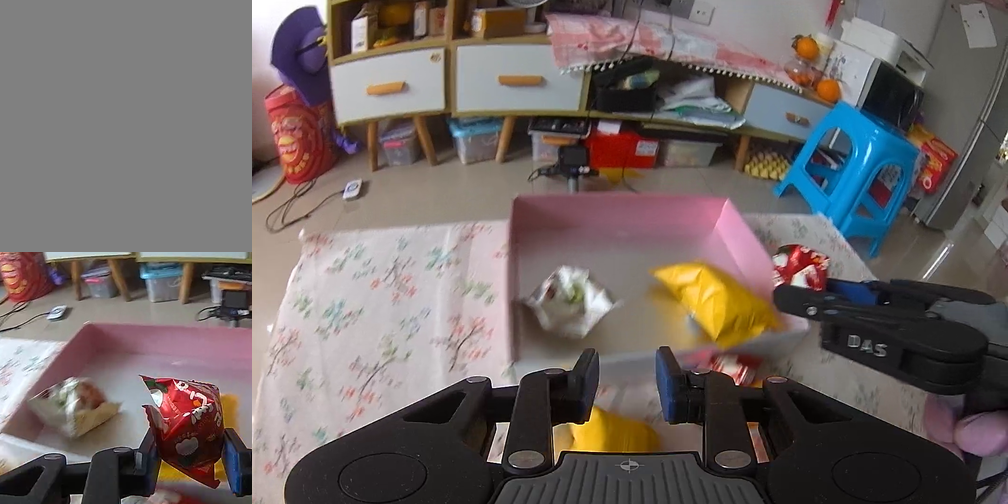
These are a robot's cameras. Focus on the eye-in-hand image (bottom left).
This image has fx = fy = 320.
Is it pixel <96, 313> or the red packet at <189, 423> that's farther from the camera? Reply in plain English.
Between pixel <96, 313> and the red packet at <189, 423>, the one lying at greater depth is pixel <96, 313>.

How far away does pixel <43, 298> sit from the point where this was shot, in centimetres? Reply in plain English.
The camera is separated from pixel <43, 298> by 139.4 cm.

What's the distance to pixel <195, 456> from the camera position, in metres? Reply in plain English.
The distance between the lens and pixel <195, 456> is 0.124 m.

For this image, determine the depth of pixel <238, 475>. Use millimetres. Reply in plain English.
From the viewpoint of this photo, pixel <238, 475> is 93 mm away.

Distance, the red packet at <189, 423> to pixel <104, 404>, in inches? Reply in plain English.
A string stretched from the red packet at <189, 423> to pixel <104, 404> would measure 7.5 in.

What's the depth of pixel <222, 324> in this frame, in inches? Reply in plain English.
The camera is separated from pixel <222, 324> by 39.3 in.

